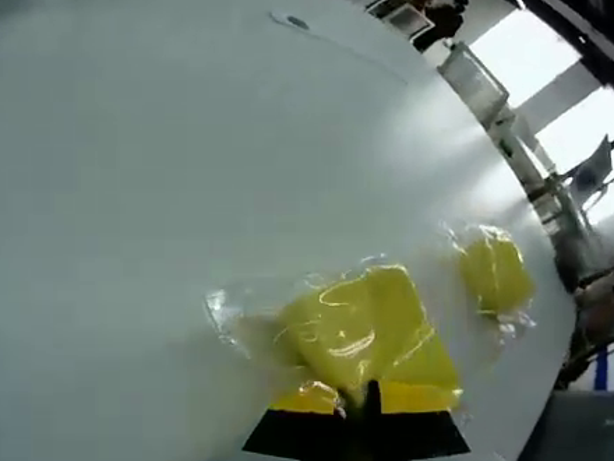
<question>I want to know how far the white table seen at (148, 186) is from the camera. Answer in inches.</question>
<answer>About 5.0in.</answer>
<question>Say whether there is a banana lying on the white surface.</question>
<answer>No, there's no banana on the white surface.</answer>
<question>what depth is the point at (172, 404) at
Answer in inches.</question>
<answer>About 3.5in.</answer>
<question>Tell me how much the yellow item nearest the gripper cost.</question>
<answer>I can't tell what it cost from the photo.</answer>
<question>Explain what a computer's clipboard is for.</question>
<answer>It temporarily holds copied or cut data so that it can be pasted elsewhere.</answer>
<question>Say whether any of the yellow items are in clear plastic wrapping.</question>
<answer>Yes, the yellow items are in clear, shiny plastic wrapping.</answer>
